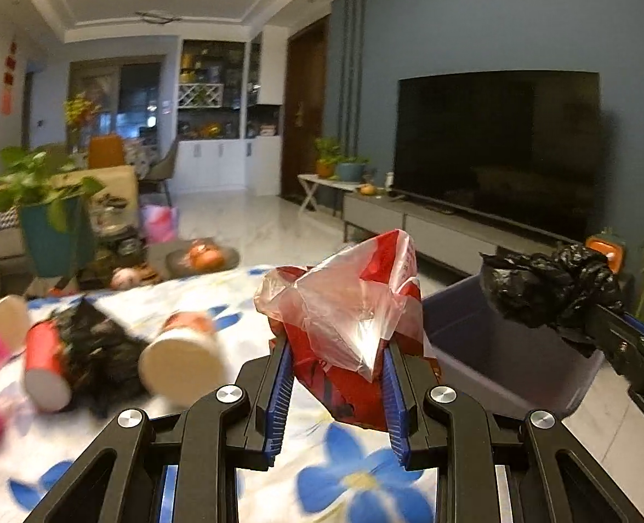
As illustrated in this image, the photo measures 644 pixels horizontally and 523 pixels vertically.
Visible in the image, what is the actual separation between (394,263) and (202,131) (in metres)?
4.95

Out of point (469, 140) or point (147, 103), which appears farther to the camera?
point (147, 103)

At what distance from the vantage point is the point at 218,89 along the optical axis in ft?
13.85

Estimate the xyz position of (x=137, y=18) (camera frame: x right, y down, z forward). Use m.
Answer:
(-2.492, -3.143, 3.021)

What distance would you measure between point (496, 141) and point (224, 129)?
3979 mm

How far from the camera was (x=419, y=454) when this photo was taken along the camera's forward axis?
63 millimetres

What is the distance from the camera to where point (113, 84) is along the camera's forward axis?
354.2 cm

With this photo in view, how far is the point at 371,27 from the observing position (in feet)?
7.86

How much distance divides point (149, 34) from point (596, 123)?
16.420 feet

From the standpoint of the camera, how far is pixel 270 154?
14.374 feet

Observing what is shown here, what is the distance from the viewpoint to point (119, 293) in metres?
0.46

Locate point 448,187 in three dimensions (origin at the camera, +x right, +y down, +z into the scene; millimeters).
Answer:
(761, -447, 1883)

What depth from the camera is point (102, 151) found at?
2.37 metres

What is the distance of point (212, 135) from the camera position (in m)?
4.43

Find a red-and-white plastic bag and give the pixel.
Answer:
(352,307)

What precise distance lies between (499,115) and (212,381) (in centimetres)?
181.0

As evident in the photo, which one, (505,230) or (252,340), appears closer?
(252,340)

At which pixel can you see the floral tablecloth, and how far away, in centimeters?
[341, 493], 17.4 centimeters

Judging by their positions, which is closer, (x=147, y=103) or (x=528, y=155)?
(x=528, y=155)
